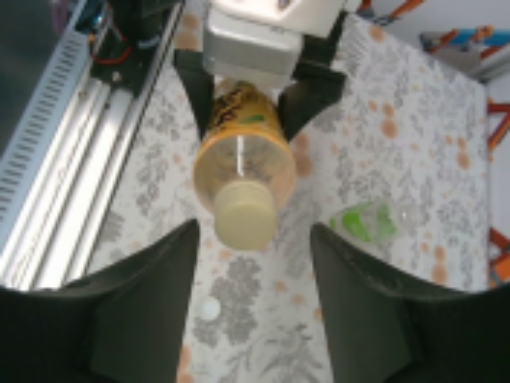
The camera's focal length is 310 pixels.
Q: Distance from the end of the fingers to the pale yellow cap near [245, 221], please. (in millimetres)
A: 8 mm
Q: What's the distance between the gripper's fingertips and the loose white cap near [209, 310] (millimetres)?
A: 310 mm
